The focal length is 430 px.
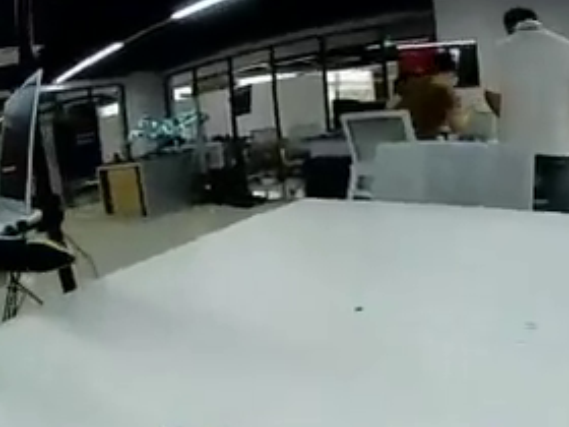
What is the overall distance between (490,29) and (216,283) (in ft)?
17.694

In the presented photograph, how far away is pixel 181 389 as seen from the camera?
396 mm

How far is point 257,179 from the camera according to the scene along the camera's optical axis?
5239 millimetres

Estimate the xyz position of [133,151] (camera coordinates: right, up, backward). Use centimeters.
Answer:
(-206.4, 86.4, -557.4)

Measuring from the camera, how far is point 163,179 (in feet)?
16.035

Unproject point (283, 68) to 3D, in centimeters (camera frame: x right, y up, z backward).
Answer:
(-4.4, 196.9, -560.1)

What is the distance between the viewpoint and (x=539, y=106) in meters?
2.048

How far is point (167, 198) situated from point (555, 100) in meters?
4.118

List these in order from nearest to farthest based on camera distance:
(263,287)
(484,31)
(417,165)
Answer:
(263,287), (417,165), (484,31)

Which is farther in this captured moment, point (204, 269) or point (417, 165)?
point (417, 165)

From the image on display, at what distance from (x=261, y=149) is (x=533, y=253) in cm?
483.9

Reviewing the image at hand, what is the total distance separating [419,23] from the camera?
5.009m

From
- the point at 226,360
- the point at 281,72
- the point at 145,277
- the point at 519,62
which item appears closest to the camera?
the point at 226,360

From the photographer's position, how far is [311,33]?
544.3cm

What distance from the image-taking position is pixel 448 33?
4.882 meters

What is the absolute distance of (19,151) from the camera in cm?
70.0

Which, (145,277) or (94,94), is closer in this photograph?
(145,277)

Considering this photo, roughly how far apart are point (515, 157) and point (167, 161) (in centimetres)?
443.9

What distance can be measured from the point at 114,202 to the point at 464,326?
504.6 cm

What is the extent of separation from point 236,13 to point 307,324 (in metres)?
5.888

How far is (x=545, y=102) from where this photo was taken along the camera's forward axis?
202.5 centimetres

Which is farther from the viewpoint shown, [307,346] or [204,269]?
[204,269]

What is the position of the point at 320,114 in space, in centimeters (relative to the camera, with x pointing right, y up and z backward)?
(44.0, 127.4, -543.5)
